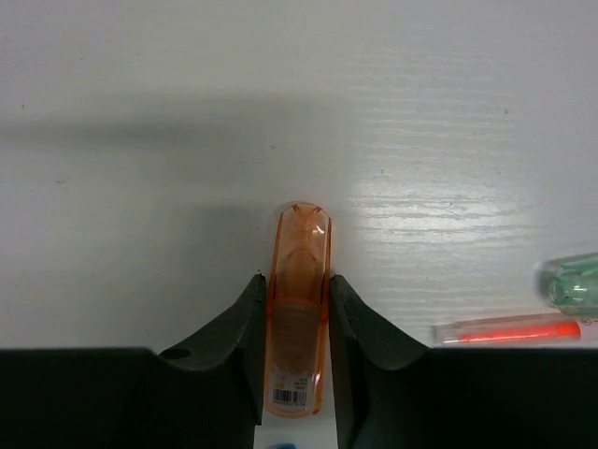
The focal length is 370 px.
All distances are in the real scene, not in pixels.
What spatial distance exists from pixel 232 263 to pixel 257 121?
58mm

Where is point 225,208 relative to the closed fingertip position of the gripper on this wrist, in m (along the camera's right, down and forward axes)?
(-0.030, -0.030, 0.001)

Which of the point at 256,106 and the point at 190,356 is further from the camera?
the point at 256,106

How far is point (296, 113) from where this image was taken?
14.6 cm

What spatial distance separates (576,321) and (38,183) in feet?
0.751

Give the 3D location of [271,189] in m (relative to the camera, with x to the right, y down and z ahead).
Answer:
(-0.014, -0.016, 0.148)

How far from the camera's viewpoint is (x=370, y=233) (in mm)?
149

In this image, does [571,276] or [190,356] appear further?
[571,276]

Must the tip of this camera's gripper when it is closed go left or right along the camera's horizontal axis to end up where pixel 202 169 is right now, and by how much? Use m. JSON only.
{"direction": "left", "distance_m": 0.039}

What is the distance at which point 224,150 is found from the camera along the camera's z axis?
14.8 centimetres

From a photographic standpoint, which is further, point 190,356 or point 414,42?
point 414,42

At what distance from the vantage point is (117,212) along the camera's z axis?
15.1cm

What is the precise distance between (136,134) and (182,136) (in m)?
0.019

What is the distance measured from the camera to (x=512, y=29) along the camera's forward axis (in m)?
0.140

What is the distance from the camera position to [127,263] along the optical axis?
15.3 cm

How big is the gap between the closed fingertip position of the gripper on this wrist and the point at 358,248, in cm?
2.8

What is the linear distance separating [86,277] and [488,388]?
0.536ft

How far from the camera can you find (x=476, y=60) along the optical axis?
142 millimetres

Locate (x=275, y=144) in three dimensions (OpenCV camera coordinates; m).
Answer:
(-0.012, -0.034, 0.147)

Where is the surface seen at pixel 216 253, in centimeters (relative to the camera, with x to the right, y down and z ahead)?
(-3.7, 1.0, 15.1)

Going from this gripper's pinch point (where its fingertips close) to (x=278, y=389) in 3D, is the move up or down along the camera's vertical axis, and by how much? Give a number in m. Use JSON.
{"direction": "down", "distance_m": 0.035}

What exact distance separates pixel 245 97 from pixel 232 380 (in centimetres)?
11.4

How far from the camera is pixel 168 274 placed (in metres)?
0.153

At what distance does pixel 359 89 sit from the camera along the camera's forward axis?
0.144 metres

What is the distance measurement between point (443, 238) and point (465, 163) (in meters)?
0.031
